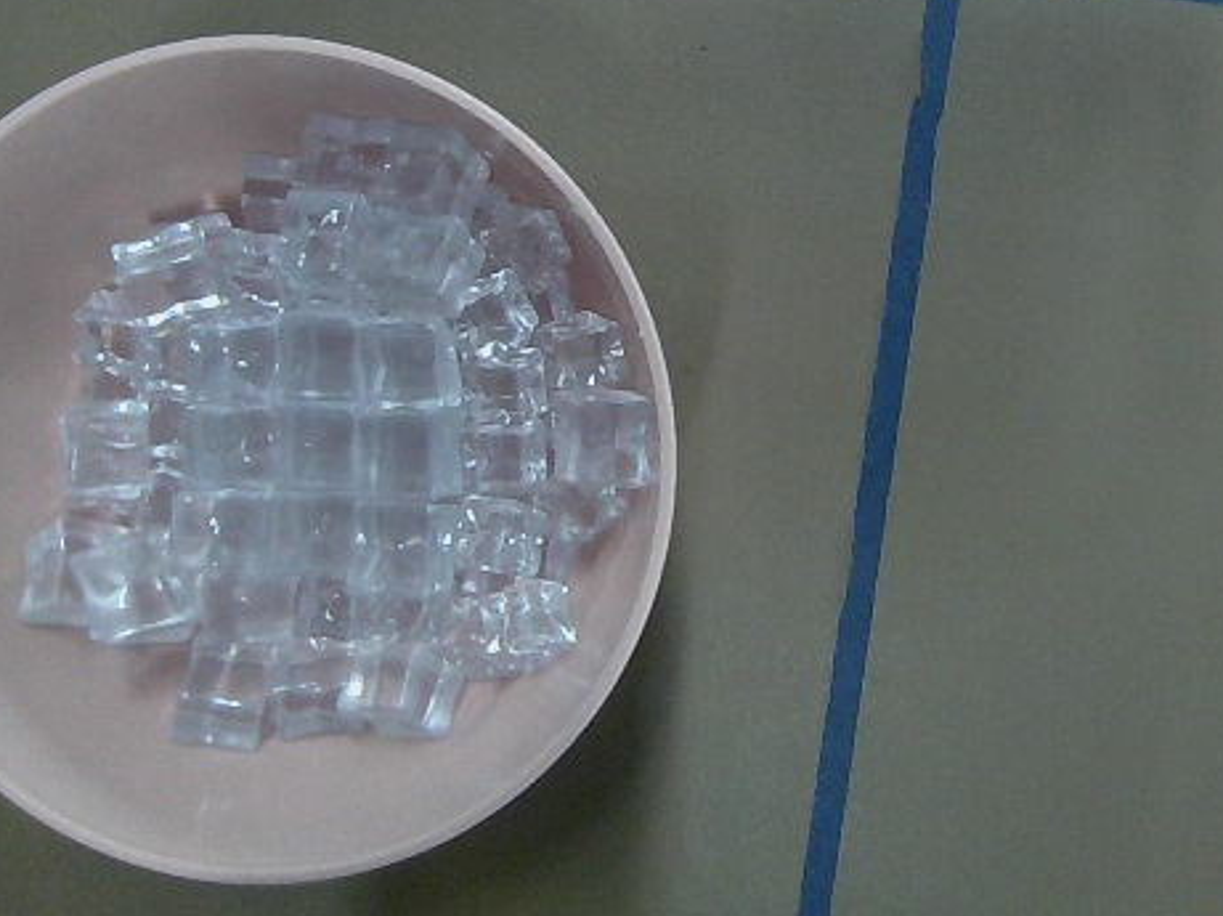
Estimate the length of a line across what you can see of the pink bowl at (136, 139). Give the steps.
True span ≈ 19.8 cm
Opposite edges: (310, 41), (310, 877)
Span in the image = 877 - 41 = 836 px
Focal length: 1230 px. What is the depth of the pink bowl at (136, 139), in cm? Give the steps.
Distance = focal length * true span / span in the image = 1230 * 19.8 / 836 = 29.1 cm
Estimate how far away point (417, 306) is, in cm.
32.7
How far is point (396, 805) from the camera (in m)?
0.31
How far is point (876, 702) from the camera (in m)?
0.38
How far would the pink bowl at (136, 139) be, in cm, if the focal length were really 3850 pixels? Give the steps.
Distance = focal length * true span / span in the image = 3850 * 19.8 / 836 = 91.2 cm
